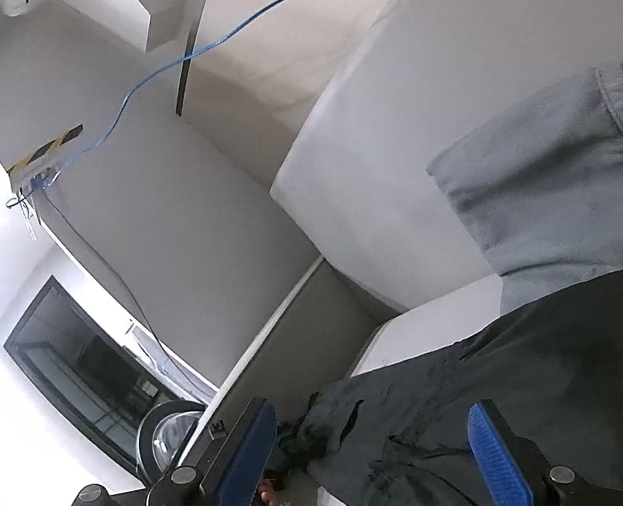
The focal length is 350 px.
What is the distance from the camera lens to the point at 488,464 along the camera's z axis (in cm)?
8.0

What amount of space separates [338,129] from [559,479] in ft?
1.877

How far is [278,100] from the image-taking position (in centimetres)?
79.2

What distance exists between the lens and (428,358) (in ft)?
1.347

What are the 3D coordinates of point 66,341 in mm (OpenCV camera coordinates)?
(-2344, 684, 2645)

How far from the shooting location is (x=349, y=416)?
0.467 meters

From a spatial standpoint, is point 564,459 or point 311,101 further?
point 311,101

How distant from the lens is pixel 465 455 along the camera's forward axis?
0.799ft

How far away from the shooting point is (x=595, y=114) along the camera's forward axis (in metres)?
0.214

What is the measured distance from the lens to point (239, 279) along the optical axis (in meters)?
0.962

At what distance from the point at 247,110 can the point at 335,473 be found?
85.9 cm

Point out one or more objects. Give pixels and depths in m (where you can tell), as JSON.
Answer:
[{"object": "dark screen", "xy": [83, 363], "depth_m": 2.648}, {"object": "dark pants", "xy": [572, 391], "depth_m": 0.190}, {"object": "grey garment", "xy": [572, 170], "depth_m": 0.269}, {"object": "blue cable", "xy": [222, 40]}]

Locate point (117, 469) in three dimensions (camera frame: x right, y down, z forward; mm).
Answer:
(-1530, 1488, 1948)

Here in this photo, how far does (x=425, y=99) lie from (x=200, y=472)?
474 millimetres

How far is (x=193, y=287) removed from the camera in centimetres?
91.2

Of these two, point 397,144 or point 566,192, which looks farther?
point 397,144

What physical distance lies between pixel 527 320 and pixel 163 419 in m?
1.336

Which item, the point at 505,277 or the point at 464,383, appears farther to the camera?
the point at 505,277
